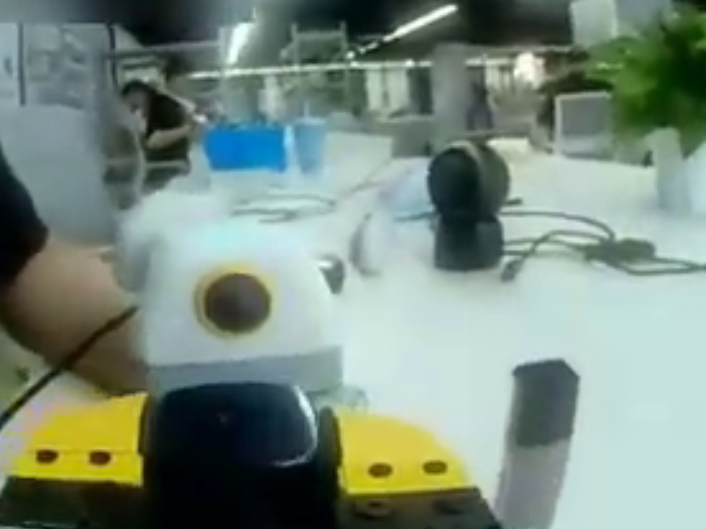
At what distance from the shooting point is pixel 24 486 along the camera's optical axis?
68mm

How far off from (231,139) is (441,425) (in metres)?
1.250

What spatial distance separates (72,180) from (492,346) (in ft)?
4.417

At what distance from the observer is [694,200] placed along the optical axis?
731 mm

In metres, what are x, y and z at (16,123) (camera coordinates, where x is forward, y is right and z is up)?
(1.159, -0.858, 0.333)

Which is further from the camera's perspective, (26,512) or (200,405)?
(200,405)

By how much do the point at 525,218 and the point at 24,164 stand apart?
115.3 cm

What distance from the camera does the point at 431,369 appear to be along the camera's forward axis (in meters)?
0.385

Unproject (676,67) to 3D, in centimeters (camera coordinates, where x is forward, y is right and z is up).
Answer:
(64.5, 48.0, 24.8)

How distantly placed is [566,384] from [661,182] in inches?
29.57

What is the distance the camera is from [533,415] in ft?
0.635

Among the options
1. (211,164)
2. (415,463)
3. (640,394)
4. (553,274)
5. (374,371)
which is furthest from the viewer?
(211,164)

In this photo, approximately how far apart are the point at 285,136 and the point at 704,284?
1194mm

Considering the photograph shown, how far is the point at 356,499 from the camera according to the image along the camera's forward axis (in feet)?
0.266

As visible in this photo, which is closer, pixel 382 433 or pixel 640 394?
pixel 382 433

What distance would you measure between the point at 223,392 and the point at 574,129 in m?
3.489

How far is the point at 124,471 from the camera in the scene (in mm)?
80

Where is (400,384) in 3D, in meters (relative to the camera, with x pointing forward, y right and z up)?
(0.365, 0.034, -0.083)

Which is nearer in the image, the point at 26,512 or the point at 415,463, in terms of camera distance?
the point at 26,512

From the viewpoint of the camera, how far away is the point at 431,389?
0.354 m

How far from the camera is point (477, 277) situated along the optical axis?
57.9 cm

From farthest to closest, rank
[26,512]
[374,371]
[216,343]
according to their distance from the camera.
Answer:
[374,371]
[216,343]
[26,512]

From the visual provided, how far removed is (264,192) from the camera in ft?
3.823
